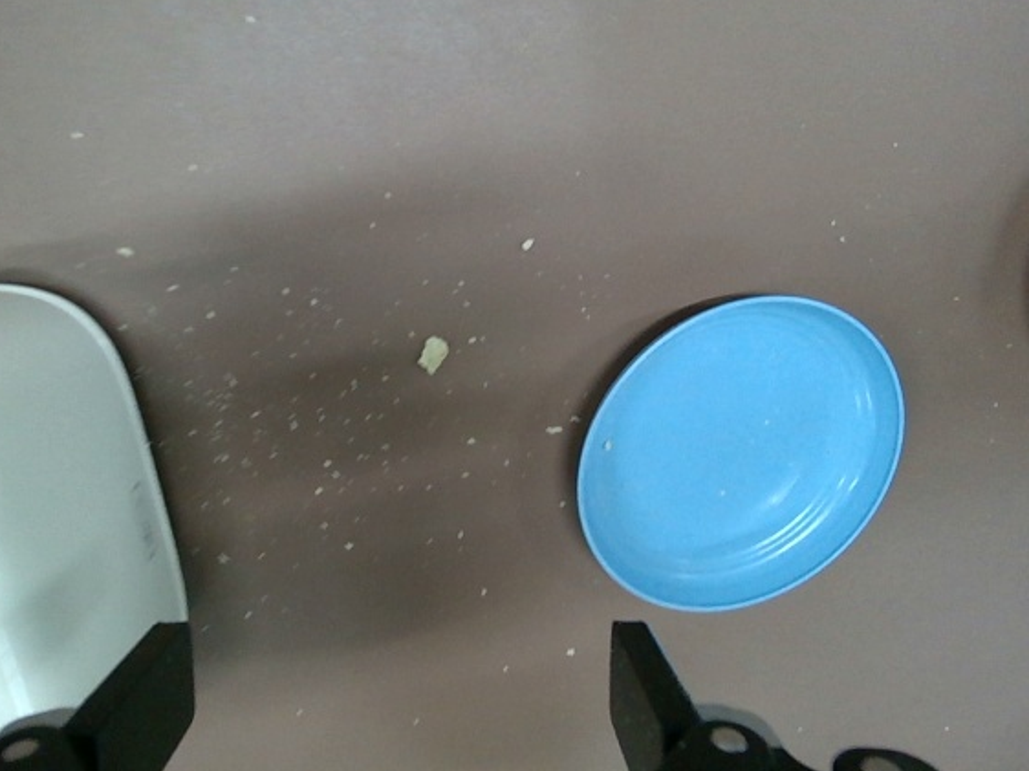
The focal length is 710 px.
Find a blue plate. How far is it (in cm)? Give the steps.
Location: (742, 447)
Endpoints: (615, 579), (865, 329)
Size in pixels = sqrt((865 - 615)^2 + (579 - 329)^2) = 354 px
True size ≈ 19.9 cm
Depth = focal length * true size / size in pixels = 710 * 19.9 / 354 = 39.9 cm
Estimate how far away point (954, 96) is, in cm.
37.5
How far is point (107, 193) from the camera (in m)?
0.329
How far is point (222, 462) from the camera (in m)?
0.381
